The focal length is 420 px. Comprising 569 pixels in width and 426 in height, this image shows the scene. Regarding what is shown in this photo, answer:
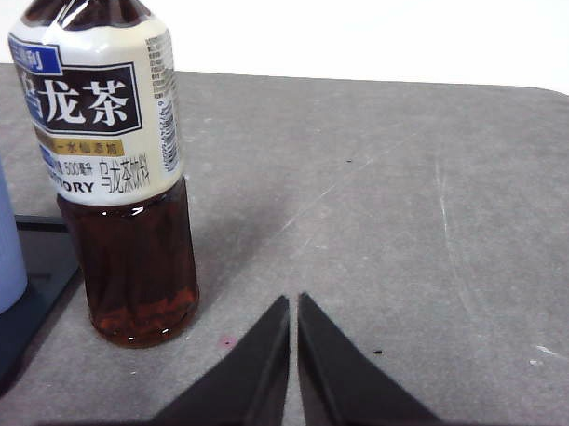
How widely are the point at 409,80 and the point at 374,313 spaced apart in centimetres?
50.3

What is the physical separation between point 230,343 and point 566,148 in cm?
46.8

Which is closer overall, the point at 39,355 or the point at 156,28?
the point at 156,28

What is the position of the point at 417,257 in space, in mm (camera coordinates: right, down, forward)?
(103, 34, 323)

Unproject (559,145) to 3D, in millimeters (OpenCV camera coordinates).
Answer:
(331, -82, 502)

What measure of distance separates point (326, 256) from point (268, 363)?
23.9cm

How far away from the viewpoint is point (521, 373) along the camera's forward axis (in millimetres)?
242

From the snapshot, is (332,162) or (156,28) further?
(332,162)

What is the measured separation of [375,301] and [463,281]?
0.233 ft

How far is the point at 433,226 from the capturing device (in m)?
0.356

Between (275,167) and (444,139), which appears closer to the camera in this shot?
(275,167)

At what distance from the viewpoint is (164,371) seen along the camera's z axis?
0.235 m

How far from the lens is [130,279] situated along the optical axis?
8.63 inches

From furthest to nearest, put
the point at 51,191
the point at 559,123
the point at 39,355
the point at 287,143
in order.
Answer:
the point at 559,123 > the point at 287,143 > the point at 51,191 > the point at 39,355

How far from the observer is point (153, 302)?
23.3cm

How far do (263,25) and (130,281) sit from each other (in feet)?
1.705

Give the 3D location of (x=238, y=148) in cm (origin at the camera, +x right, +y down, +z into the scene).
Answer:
(-5.0, -7.2, 46.3)

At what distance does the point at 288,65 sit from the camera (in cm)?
66.2

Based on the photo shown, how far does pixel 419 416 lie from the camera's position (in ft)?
0.219

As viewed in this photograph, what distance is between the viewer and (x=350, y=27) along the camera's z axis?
627 millimetres

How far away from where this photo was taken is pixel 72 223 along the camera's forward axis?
7.94 inches

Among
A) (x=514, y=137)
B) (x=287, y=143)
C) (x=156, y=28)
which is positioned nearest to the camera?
(x=156, y=28)

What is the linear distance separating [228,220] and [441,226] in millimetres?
181
